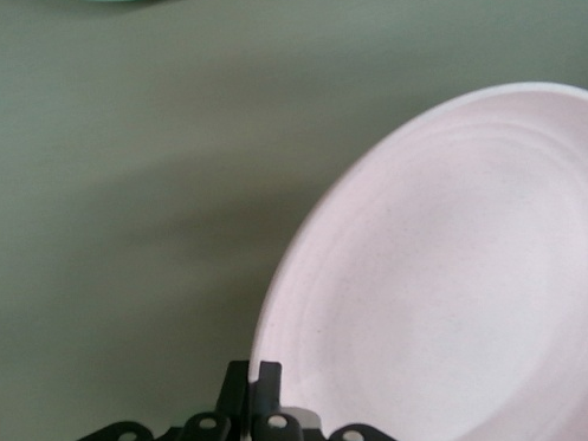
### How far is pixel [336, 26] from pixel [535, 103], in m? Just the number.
0.184

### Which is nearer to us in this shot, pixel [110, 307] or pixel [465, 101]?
pixel [465, 101]

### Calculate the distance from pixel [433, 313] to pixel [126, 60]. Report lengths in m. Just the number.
0.227

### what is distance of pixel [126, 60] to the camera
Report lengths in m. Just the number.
0.278

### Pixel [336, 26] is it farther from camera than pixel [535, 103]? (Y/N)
Y

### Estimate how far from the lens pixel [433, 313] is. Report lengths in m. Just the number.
0.188

